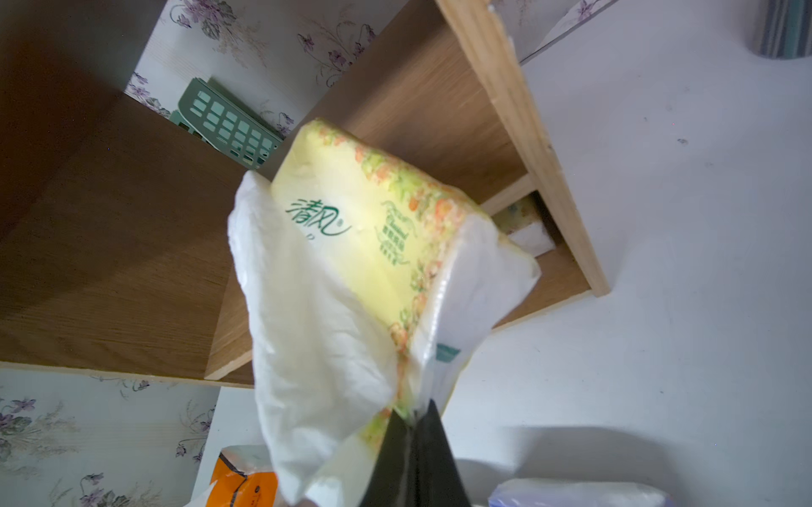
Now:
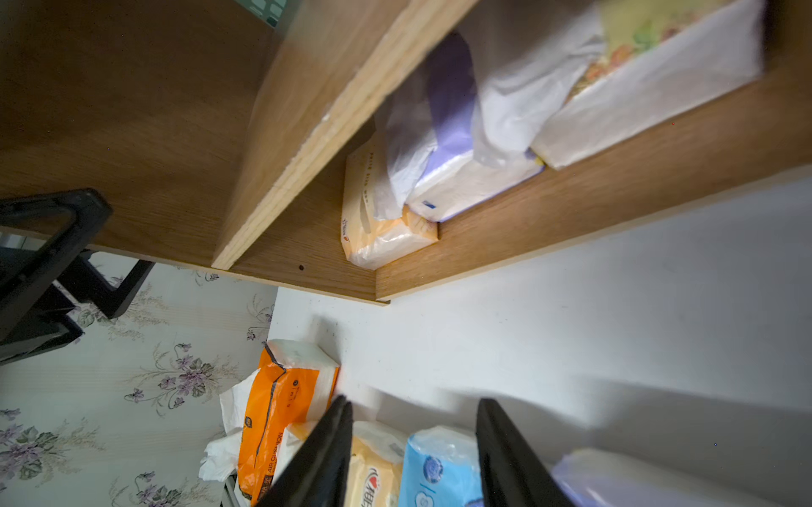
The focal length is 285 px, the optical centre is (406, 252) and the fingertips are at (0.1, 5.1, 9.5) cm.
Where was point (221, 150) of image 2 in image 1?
[213, 275]
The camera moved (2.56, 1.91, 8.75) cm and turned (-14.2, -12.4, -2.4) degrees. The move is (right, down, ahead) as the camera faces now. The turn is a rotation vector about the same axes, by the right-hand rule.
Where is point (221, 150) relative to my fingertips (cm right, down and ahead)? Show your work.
Match in image 1: (213, 275)
Lens distortion: small
With the camera's turn undone = (213, 275) rotated by (14.2, 12.4, 2.4) degrees = (292, 199)
Disparity in x = 292 - 221 = 71 px
Pixels from centre = 292 - 406 = -114 px
Depth = (focal length * move right - pixels from centre * move ahead) / disparity = (285 * 2.56 - (-114) * 8.75) / 71 = (729.6 - (-997.5)) / 71 = 1727.1 / 71 = 24.3 cm
Right of the camera: about -15.8 cm
Down from the camera: about -8.2 cm
From the fingertips = (right, down, depth) - fingertips = (-15.8, -8.2, 24.3) - (0.1, 5.1, 9.5) = (-15.9, -13.3, 14.8) cm
Between the fingers? no
